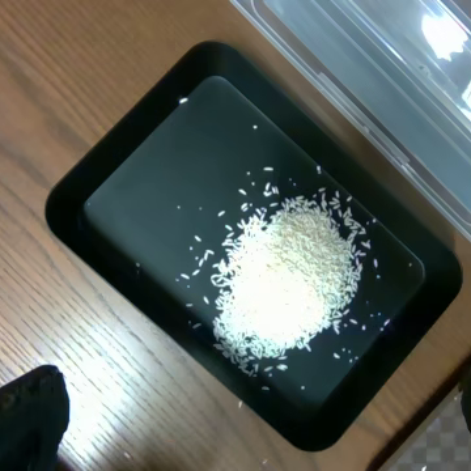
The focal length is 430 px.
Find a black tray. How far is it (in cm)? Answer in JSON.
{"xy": [213, 128], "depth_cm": 34.8}
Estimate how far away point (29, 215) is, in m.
0.332
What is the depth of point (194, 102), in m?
0.348
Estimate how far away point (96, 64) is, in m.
0.343
